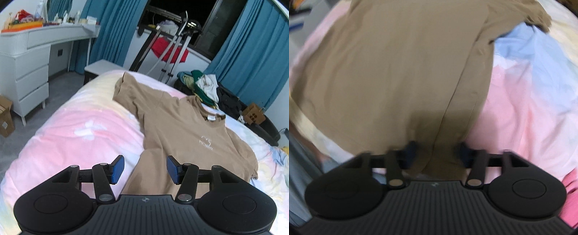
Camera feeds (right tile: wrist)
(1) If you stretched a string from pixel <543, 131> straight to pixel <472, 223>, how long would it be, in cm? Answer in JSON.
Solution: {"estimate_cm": 15.7}
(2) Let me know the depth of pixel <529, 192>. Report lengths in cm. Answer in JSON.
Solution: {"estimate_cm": 4.2}
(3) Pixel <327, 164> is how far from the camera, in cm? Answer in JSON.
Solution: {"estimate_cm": 16.6}
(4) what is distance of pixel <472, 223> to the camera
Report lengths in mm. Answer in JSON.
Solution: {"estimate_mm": 35}
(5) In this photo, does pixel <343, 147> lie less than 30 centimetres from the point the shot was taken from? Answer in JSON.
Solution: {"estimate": true}
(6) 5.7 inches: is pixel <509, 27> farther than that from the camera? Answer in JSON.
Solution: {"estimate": true}
